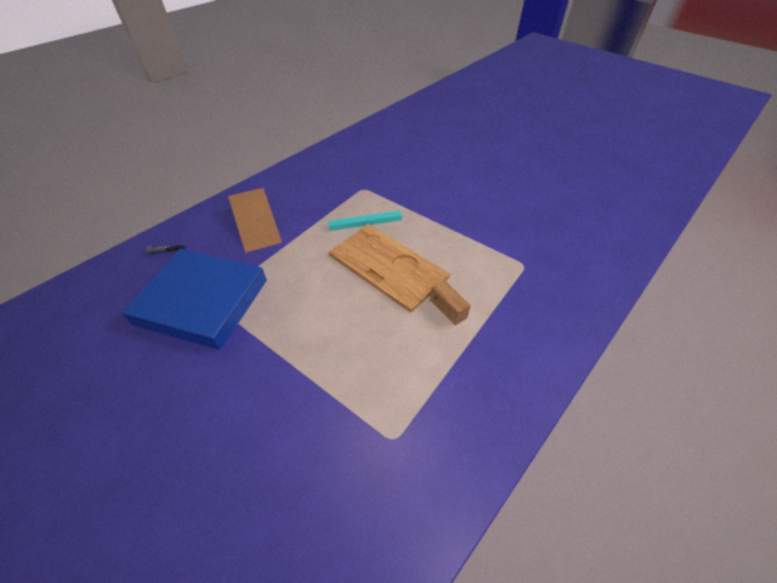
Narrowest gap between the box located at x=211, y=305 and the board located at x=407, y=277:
116 millimetres
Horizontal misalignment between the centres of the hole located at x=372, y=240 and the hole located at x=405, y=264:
84 millimetres
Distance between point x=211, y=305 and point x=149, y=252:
213 millimetres
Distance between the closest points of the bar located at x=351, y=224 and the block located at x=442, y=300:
195 millimetres
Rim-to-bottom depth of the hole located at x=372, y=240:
3 millimetres
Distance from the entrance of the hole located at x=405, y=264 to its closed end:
7 millimetres
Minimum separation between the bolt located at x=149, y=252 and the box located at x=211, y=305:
28 millimetres
